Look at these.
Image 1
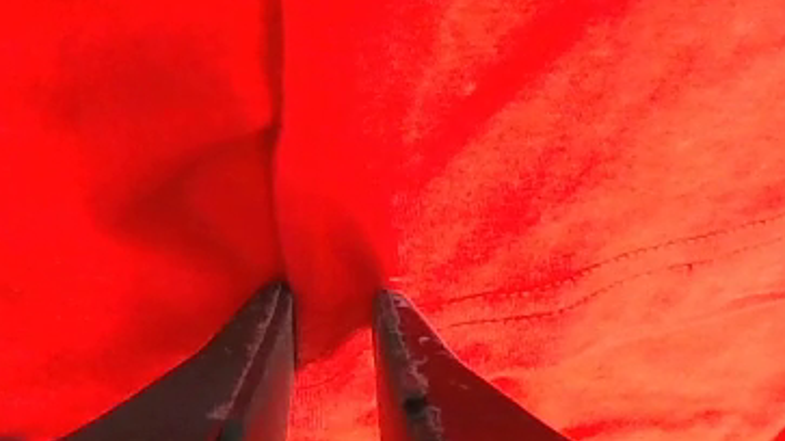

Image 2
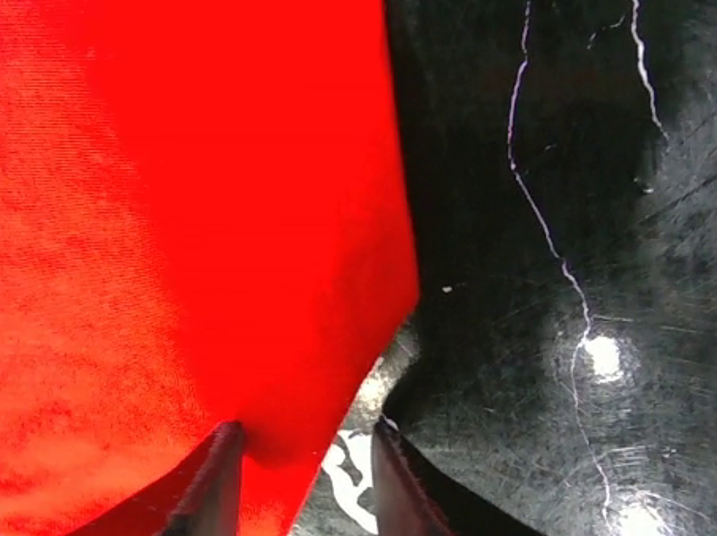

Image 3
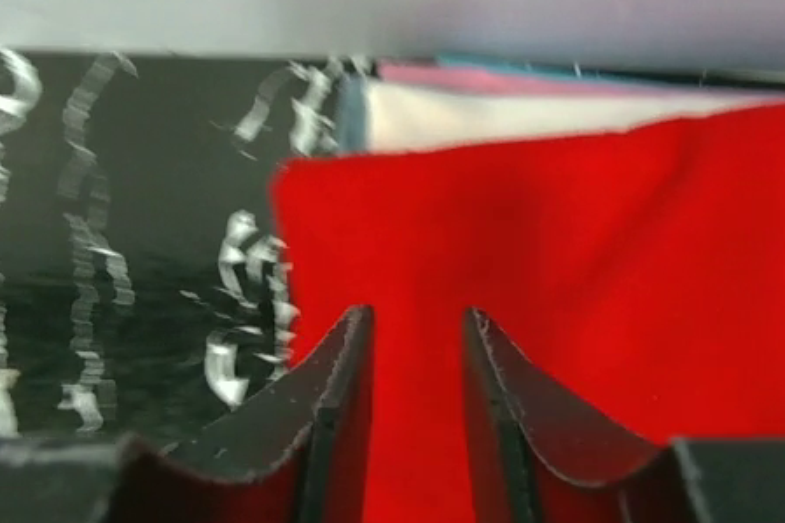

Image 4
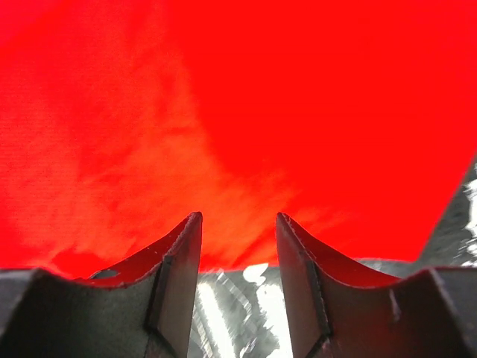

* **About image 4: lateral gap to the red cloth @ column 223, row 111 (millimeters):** left by 10
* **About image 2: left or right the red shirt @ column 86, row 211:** left
